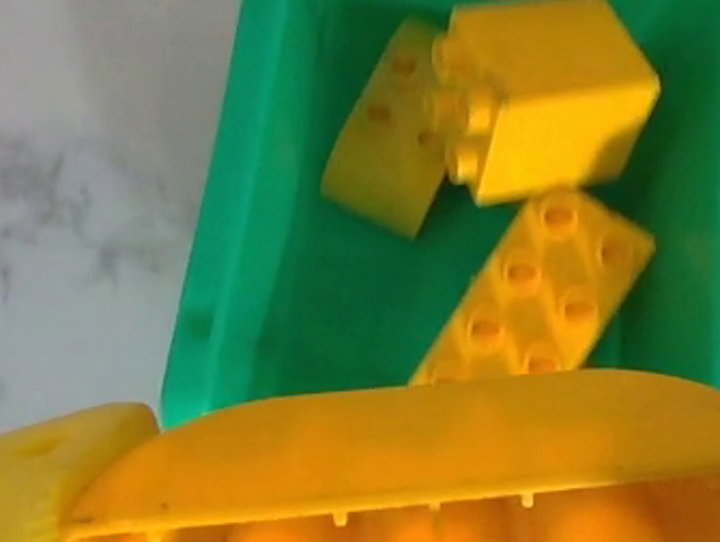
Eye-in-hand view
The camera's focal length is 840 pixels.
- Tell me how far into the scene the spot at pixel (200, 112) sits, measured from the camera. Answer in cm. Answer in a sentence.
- The spot at pixel (200, 112) sits 26.2 cm from the camera.
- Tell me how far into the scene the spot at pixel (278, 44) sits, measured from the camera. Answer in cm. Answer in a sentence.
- The spot at pixel (278, 44) sits 18.3 cm from the camera.
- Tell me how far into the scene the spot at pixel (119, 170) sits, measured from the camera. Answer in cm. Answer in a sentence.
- The spot at pixel (119, 170) sits 26.1 cm from the camera.
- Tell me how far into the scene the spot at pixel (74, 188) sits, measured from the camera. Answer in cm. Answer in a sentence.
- The spot at pixel (74, 188) sits 26.0 cm from the camera.
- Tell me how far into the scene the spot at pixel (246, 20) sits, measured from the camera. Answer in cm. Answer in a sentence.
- The spot at pixel (246, 20) sits 18.4 cm from the camera.
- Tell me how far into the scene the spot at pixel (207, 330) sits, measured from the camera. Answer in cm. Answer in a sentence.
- The spot at pixel (207, 330) sits 17.5 cm from the camera.
